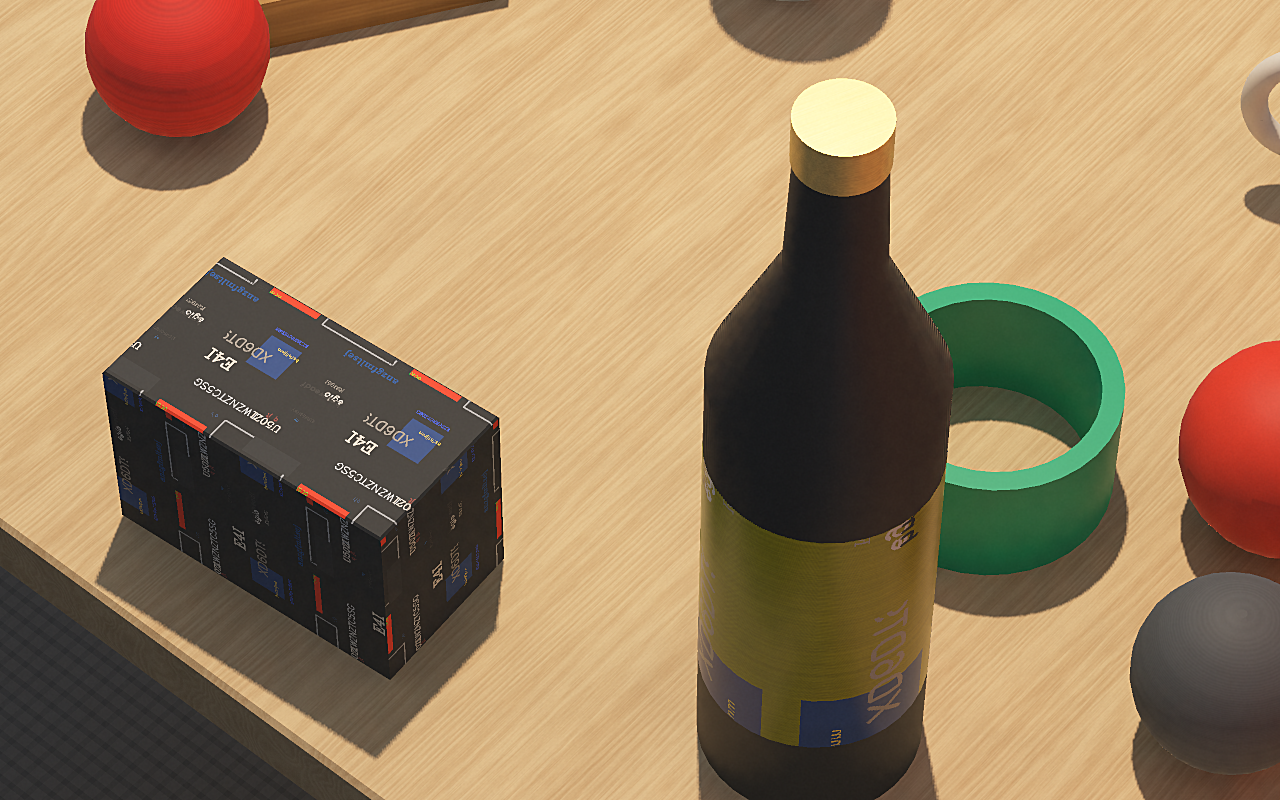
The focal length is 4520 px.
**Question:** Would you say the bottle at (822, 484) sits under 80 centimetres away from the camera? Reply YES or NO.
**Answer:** NO

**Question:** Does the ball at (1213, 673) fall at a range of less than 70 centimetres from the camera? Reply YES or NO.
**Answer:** NO

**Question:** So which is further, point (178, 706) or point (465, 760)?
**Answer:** Point (178, 706)

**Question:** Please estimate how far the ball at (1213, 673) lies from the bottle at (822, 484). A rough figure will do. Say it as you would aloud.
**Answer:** Eighteen centimetres

